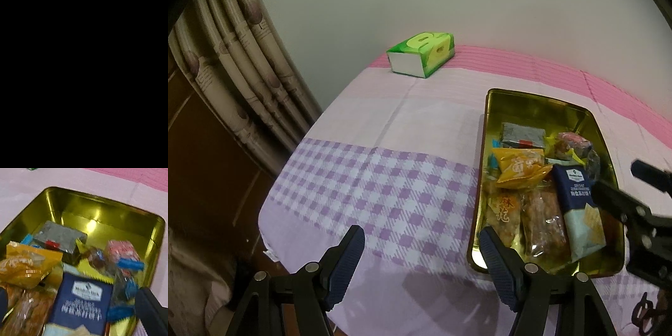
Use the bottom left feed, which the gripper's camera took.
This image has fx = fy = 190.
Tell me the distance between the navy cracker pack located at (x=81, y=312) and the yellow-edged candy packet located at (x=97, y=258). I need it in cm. 5.6
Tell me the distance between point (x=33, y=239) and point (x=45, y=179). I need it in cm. 18.1
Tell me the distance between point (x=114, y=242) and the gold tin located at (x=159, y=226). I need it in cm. 6.0
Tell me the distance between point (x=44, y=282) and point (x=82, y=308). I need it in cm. 6.0
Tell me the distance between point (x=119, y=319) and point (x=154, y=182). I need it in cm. 27.7
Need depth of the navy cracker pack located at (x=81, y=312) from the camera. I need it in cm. 17.1
